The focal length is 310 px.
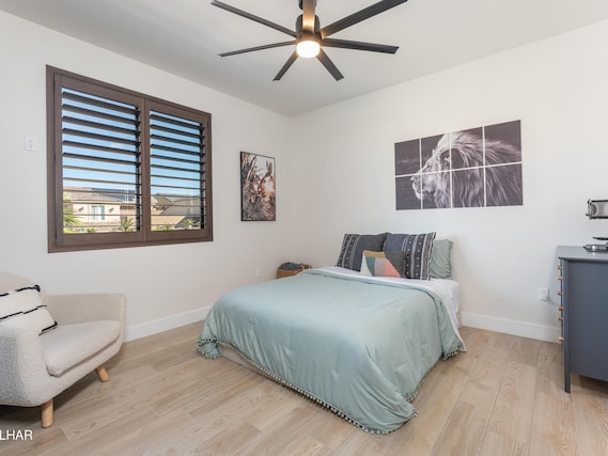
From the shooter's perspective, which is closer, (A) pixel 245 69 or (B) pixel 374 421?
(B) pixel 374 421

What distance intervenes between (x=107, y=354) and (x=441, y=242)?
9.86 ft

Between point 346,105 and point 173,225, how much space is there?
103 inches

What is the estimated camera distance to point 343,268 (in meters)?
3.43

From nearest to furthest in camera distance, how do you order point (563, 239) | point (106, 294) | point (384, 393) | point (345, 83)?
point (384, 393), point (106, 294), point (563, 239), point (345, 83)

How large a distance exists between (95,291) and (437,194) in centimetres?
344

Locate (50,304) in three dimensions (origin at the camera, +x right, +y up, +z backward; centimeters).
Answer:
(-183, -56, -219)

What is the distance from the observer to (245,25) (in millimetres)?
2423

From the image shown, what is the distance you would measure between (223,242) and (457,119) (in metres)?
2.92

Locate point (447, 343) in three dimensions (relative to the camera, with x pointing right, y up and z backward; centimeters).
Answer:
(110, -89, -238)

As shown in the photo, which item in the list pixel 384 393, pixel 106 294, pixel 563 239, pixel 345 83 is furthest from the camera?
pixel 345 83

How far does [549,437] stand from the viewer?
5.11ft

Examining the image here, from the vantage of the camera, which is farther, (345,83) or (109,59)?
(345,83)

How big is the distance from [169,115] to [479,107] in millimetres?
3156

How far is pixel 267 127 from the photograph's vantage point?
14.1 ft

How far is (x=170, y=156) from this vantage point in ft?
10.6

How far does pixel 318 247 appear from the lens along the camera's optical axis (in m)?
4.34

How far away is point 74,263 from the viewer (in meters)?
2.57

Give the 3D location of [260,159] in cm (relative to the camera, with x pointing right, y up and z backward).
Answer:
(-60, 93, -416)

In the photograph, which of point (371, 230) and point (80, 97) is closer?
point (80, 97)

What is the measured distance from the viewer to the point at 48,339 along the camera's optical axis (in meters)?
1.87

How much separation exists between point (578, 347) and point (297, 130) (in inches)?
153

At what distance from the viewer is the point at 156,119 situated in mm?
3108
